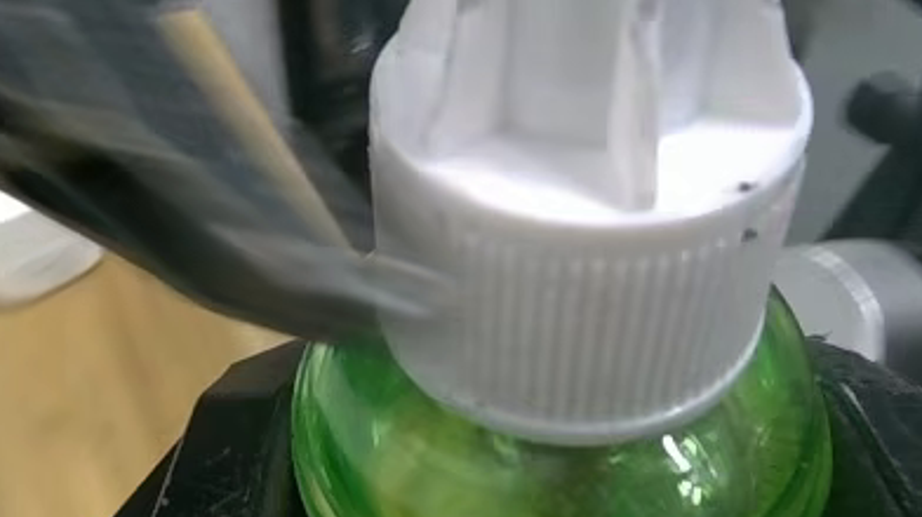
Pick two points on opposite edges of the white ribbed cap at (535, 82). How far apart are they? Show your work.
Real size ~ 2.7 cm
Opposite edges: (375, 82), (803, 82)
Size in the image = 803 - 375 = 428 px
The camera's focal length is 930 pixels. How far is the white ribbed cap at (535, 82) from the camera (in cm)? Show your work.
Depth = focal length * real size / size in the image = 930 * 2.7 / 428 = 5.9 cm
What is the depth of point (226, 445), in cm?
6.8
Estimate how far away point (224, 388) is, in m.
0.075
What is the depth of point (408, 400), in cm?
6.3
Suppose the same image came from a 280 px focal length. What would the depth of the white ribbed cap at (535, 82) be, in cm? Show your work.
Depth = focal length * real size / size in the image = 280 * 2.7 / 428 = 1.8 cm
